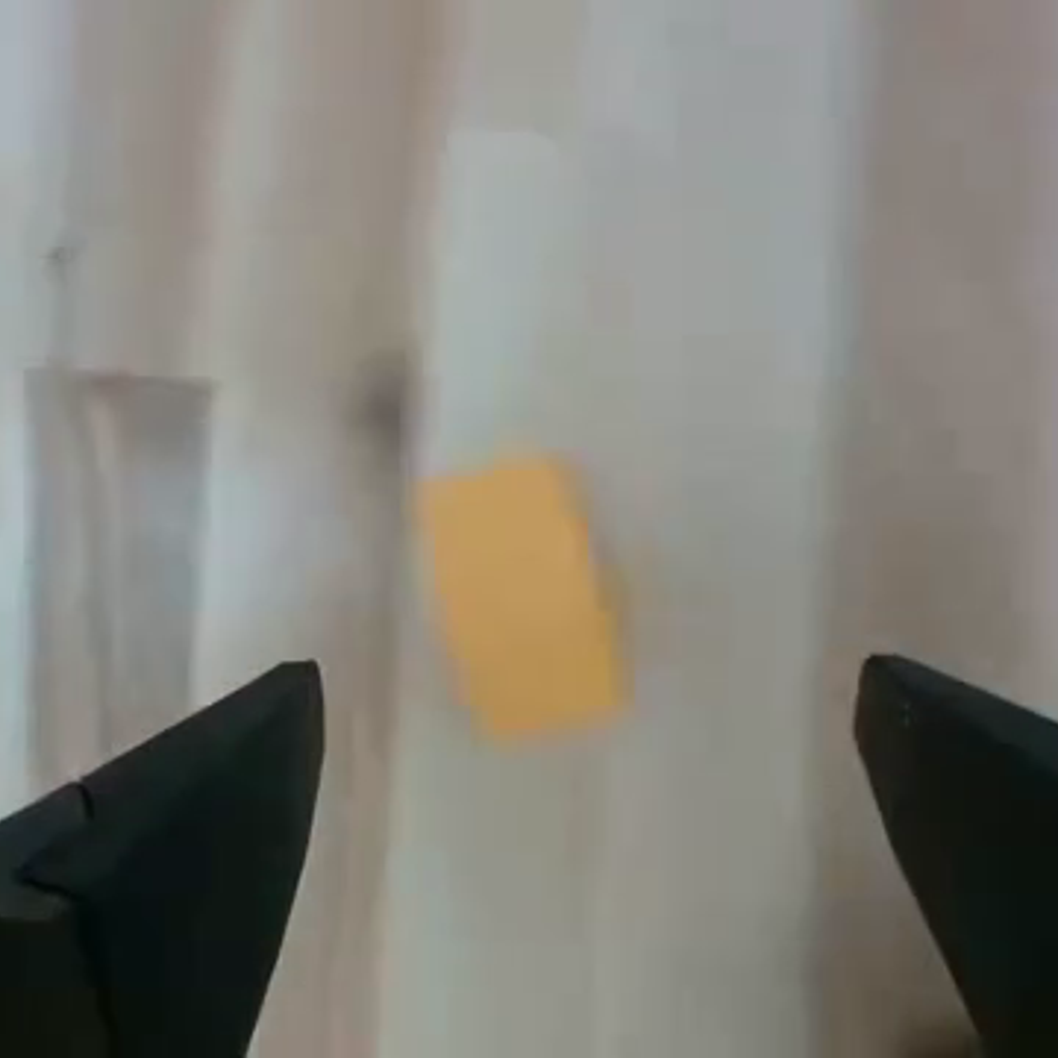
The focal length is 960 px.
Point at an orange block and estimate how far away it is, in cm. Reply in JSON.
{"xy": [504, 527], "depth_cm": 19.9}
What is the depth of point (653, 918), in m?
0.201
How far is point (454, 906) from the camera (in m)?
0.201
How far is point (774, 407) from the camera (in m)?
0.205
